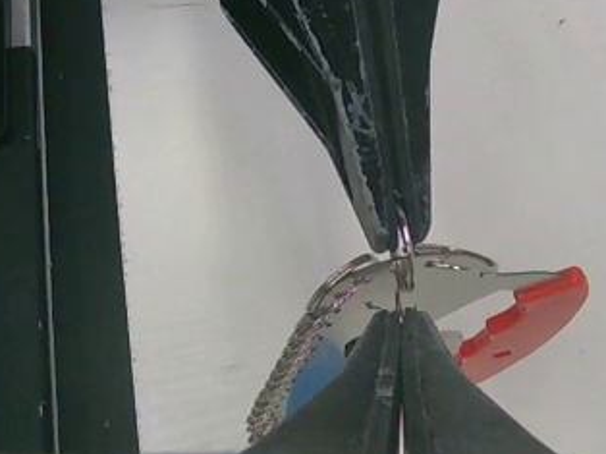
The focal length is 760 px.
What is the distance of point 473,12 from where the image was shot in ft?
1.494

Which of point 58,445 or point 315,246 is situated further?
point 315,246

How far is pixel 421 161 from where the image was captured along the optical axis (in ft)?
0.519

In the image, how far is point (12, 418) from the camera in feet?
1.112

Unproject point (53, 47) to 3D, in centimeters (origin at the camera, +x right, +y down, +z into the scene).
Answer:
(-13.8, -10.0, 44.6)

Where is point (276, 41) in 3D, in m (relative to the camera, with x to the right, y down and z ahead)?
(-0.005, -0.042, 0.173)

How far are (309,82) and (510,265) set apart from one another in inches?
9.36

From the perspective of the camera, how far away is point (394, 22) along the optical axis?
0.143m

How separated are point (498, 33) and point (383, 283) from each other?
12.56 inches

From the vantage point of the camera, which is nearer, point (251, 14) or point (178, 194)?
point (251, 14)

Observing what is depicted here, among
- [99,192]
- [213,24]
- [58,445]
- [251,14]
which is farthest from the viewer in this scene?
[213,24]

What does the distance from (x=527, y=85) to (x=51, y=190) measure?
26.6 cm

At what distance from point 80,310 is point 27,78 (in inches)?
5.42

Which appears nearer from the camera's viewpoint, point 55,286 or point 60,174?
point 55,286

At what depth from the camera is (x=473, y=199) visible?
1.288ft

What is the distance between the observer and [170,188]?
0.397 m

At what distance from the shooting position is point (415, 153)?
0.512 ft

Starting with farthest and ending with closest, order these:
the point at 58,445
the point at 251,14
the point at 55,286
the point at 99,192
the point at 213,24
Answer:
the point at 213,24
the point at 99,192
the point at 55,286
the point at 58,445
the point at 251,14

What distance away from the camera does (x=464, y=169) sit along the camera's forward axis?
0.401 m

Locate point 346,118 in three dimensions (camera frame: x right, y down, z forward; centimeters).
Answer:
(0.9, -2.1, 15.1)

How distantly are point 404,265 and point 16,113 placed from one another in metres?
0.305

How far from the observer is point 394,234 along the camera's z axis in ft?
0.537

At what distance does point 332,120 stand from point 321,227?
0.225 metres
